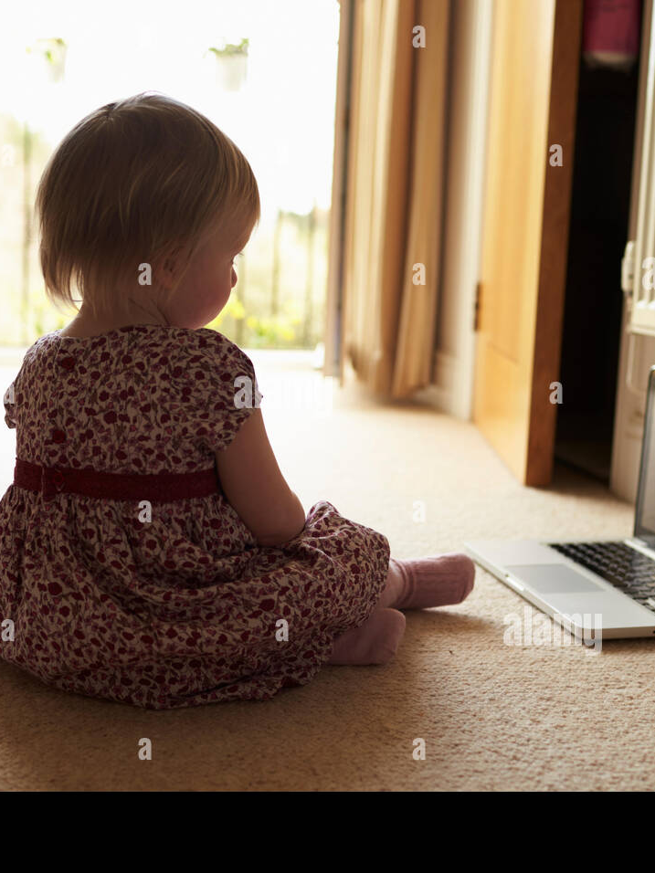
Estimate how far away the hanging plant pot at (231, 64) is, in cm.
350.8
